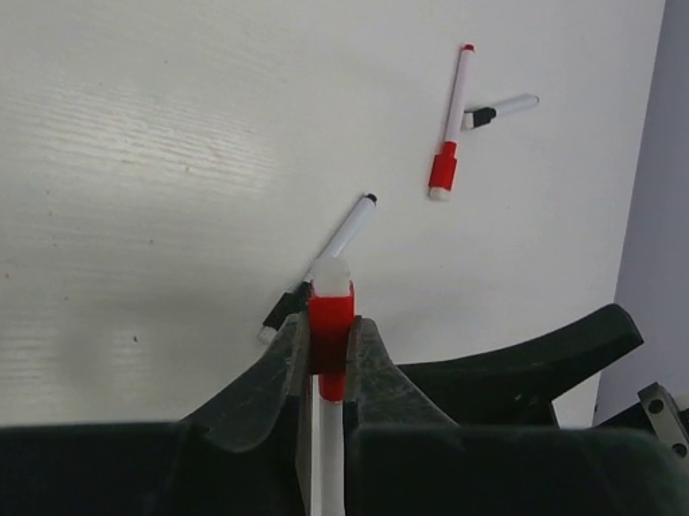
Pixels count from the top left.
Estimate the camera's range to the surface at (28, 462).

Approximately 32 millimetres

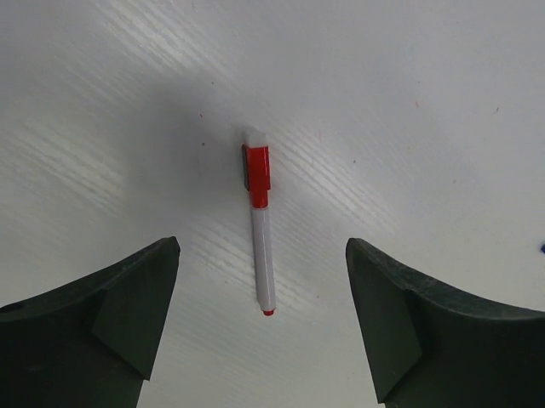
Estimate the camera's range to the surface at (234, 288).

Approximately 202 millimetres

